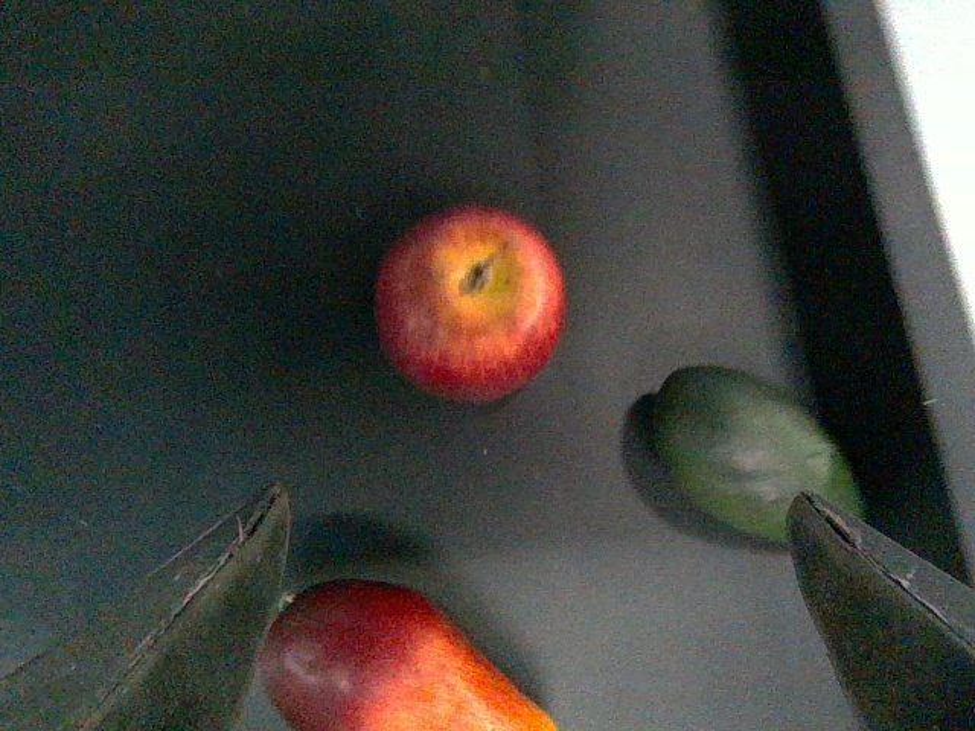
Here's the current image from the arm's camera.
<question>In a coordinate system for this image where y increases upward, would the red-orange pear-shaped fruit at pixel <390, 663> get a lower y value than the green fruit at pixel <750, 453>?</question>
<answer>yes</answer>
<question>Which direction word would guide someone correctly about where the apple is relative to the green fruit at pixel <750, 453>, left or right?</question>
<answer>left</answer>
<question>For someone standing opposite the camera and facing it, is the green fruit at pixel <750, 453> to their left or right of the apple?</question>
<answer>left</answer>
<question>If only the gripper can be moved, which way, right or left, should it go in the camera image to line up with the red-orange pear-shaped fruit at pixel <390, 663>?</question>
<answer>left</answer>
